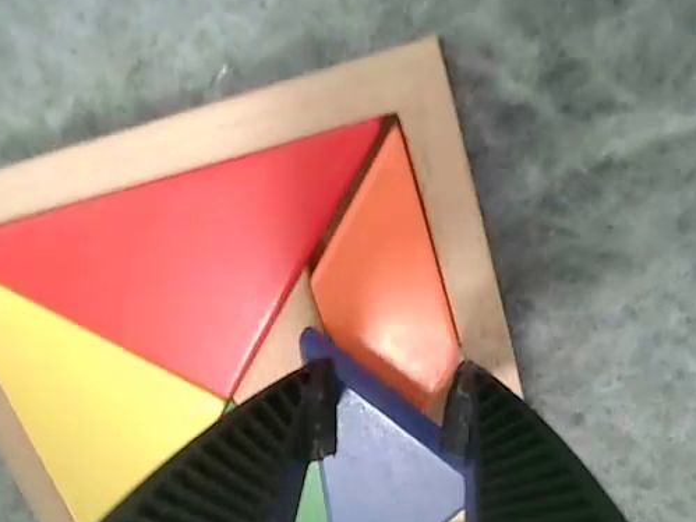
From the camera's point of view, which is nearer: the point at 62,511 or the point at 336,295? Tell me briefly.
The point at 336,295, by the look of it.
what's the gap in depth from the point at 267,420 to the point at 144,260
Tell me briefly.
by 0.8 in
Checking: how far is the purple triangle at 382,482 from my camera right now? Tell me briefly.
Approximately 4.8 in.
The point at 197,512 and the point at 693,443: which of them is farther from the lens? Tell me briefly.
the point at 693,443
